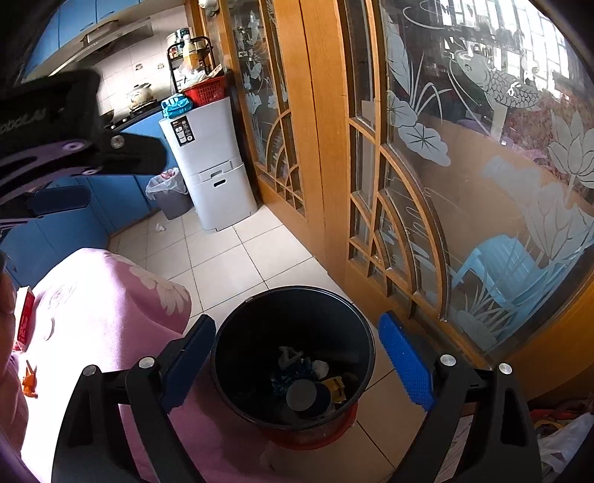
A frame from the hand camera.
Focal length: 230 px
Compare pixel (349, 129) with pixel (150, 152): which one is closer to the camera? pixel (150, 152)
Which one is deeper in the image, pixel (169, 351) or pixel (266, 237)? pixel (266, 237)
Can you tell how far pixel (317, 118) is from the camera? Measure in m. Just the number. 0.499
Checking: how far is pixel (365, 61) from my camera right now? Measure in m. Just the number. 0.295
